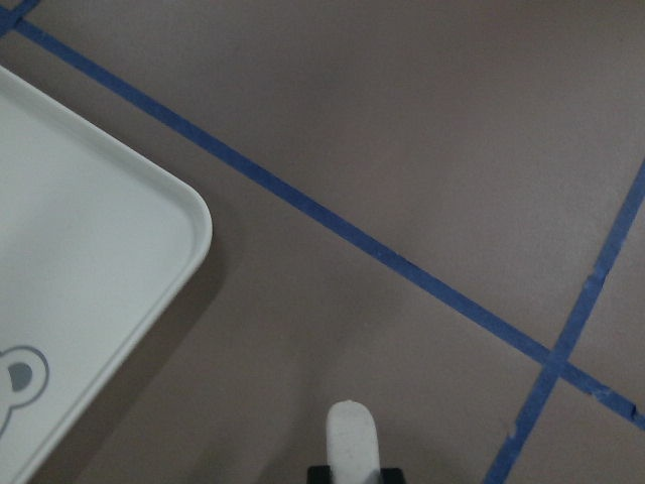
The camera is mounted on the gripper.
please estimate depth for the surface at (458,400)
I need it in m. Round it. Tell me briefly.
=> Close to 0.25 m.
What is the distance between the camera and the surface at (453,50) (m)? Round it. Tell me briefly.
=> 0.31 m, roughly.
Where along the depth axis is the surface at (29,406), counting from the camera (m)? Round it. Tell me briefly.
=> The camera is 0.24 m from the surface at (29,406).
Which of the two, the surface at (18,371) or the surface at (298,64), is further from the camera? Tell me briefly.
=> The surface at (298,64), it's more distant.
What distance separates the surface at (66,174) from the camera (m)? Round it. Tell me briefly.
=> It's 0.27 m away.
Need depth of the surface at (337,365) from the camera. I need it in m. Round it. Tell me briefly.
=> Somewhere near 0.25 m.
